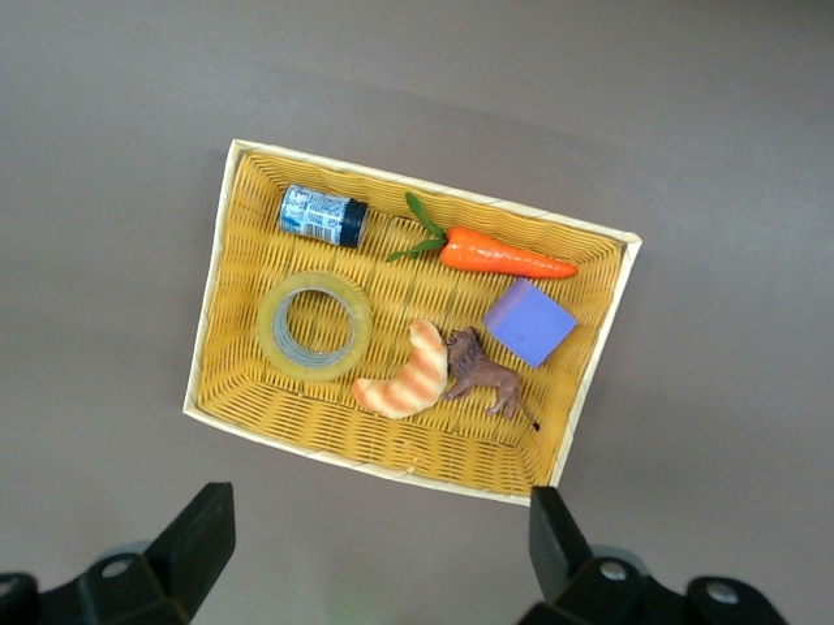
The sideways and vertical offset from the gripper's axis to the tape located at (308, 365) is 99 millimetres left and 31 millimetres down.
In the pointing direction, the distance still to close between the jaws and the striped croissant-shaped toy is 357 millimetres.
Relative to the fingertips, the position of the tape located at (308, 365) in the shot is higher.
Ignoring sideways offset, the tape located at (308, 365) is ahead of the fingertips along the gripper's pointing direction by 343 millimetres.
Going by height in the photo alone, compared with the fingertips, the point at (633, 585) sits lower.
